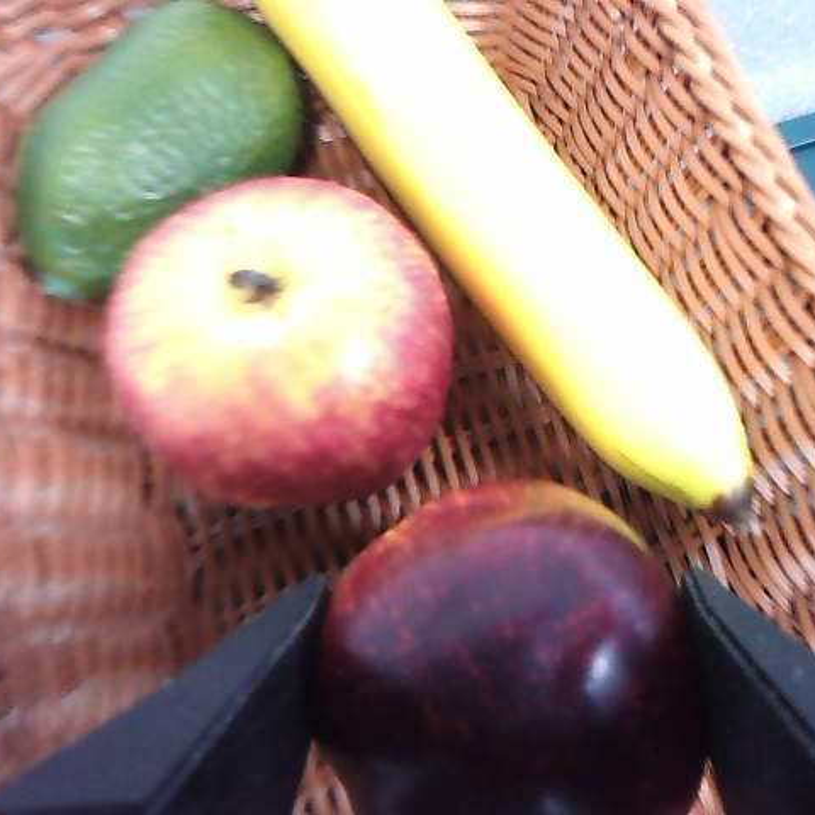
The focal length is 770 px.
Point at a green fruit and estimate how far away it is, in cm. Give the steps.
Position in the image: (158, 138)
Endpoints: (15, 225), (281, 49)
Span in pixels = √((281 − 15)² + (225 − 49)²) = 319 px
True span ≈ 7.6 cm
Distance from the camera = focal length × true span ÷ span in pixels = 770 × 7.6 ÷ 319 = 18.3 cm
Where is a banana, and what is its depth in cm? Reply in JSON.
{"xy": [522, 255], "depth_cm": 17.9}
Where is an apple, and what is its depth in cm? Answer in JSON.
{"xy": [277, 340], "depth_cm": 14.2}
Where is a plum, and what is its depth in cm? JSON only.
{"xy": [511, 652], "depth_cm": 9.6}
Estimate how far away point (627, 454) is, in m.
0.170
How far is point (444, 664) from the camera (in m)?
0.097
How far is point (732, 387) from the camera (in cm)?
18.7
